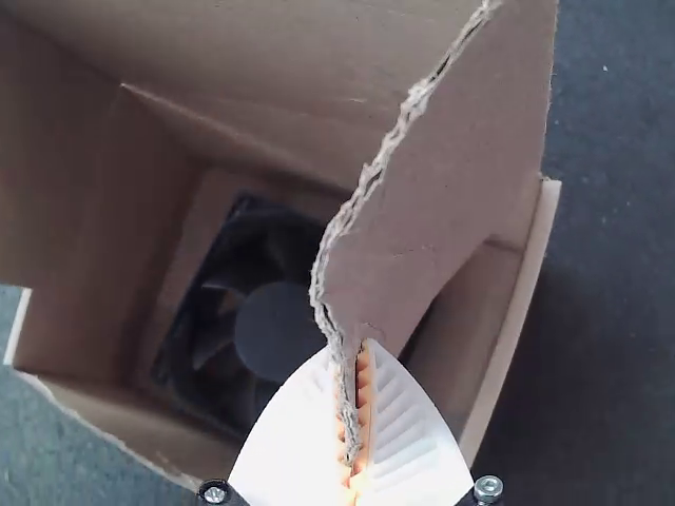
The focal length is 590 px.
Q1. How far does the camera sit from the surface at (505,445)? No need to be exact. Tell me briefly.
A1. Approximately 23 cm.

Q2. Tell me the distance from the viewpoint to the box floor at (224,191). No need to be exact. Tell me briefly.
A2. Roughly 28 cm from the viewpoint.

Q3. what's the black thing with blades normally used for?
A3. moving air to cool things

Q4. How far do you reckon the box floor at (224,191) is from the surface at (58,268)? No need to be exact. Tell me briefly.
A4. approx 10 cm

Q5. Depth of the surface at (563,488) from the viewer? No need to be exact. Tell me briefly.
A5. Close to 22 cm.

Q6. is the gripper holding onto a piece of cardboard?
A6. yes, a torn cardboard edge is pinched between its white fingers.

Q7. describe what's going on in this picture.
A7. an open brown cardboard box sits on a dark surface with a black fan lying inside it. a gripper with white ribbed fingers reaches in from the bottom and has hold of a flap with a rough, torn edge.

